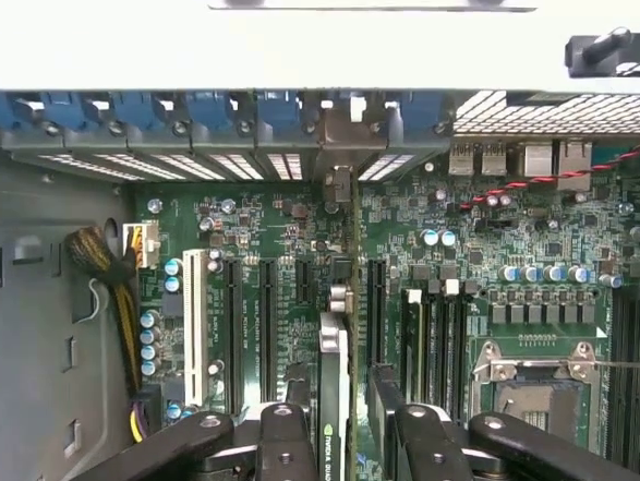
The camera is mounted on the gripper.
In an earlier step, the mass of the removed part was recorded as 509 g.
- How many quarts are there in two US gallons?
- Eight quarts
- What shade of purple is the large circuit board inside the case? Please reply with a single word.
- Green
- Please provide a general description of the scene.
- The photo shows the inside of an open computer case, with a motherboard carrying expansion slots, capacitors and a processor socket. An NVIDIA Quadro card stands near the middle, and cables run along the left side. Dark gripper fingers reach in from the bottom edge.
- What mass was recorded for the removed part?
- 509 g
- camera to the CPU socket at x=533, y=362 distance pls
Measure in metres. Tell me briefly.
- Somewhere near 0.24 m.
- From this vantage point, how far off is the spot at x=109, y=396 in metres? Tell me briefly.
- Maybe 0.22 m.
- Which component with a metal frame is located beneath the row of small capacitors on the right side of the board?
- The CPU socket
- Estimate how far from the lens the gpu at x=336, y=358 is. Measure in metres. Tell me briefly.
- 0.18 m, roughly.
